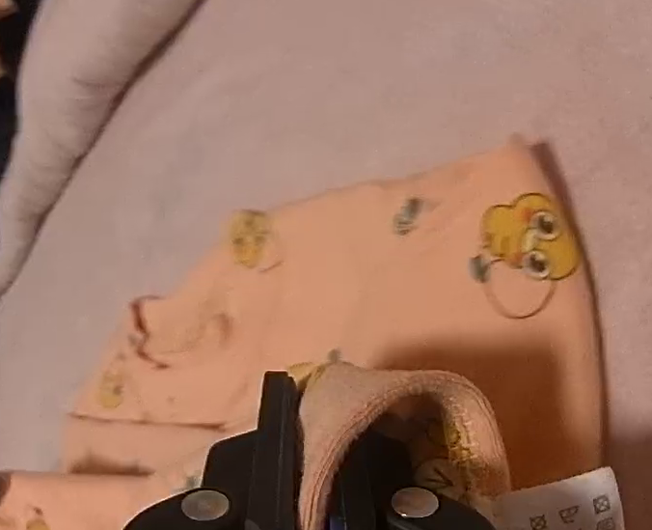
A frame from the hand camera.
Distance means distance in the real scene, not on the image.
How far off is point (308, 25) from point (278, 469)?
21.9cm.
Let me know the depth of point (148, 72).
44.3cm.
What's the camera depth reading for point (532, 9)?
15.9cm.
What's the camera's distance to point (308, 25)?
25.9cm.
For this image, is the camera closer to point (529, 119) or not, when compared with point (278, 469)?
No.
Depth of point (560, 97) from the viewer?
14.7cm.
